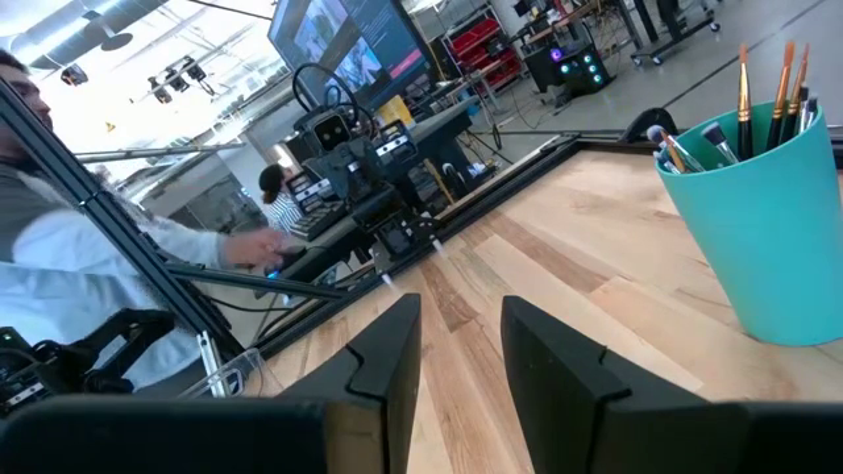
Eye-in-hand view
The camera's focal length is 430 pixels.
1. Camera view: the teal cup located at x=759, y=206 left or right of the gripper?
right
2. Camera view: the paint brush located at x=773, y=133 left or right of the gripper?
right
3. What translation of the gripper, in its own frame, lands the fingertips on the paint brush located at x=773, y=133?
18.6 centimeters to the right, 2.7 centimeters up and 14.7 centimeters forward
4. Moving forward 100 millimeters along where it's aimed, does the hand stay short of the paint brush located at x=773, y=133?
yes
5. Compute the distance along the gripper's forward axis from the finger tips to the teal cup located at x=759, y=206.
11.5 centimeters
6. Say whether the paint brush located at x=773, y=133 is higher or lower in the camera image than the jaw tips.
higher
